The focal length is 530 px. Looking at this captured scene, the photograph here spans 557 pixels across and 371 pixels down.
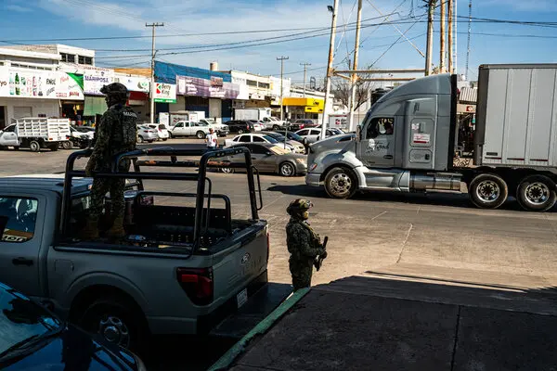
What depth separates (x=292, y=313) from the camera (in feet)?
14.8

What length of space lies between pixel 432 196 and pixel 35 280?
13.7m

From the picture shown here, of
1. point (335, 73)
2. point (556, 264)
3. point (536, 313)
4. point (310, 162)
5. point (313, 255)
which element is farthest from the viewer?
point (335, 73)

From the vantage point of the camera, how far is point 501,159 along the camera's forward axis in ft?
44.7

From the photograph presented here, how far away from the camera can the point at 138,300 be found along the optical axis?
4.41 m

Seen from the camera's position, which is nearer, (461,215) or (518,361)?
(518,361)

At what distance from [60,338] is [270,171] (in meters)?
17.6

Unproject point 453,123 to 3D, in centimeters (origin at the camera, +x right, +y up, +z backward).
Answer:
(462, 163, -1410)

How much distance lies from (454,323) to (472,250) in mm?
5895

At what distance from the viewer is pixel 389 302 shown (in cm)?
474

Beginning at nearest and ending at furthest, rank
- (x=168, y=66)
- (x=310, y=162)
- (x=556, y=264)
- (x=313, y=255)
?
(x=313, y=255)
(x=556, y=264)
(x=310, y=162)
(x=168, y=66)

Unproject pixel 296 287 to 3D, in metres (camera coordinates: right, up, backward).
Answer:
(0.20, -1.13, -5.89)

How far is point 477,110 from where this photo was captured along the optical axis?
44.5 feet

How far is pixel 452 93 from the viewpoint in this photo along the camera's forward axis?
14000 mm

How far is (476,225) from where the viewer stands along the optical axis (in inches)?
468

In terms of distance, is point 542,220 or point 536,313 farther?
point 542,220

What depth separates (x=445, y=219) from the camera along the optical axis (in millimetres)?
12664

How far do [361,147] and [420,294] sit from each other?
10.1 metres

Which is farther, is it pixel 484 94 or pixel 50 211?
pixel 484 94

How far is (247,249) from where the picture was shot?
5051 mm

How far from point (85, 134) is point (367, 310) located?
33.9 meters

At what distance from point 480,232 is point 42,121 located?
28.3 m

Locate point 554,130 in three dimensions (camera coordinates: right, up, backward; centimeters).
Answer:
(680, 136, -1316)
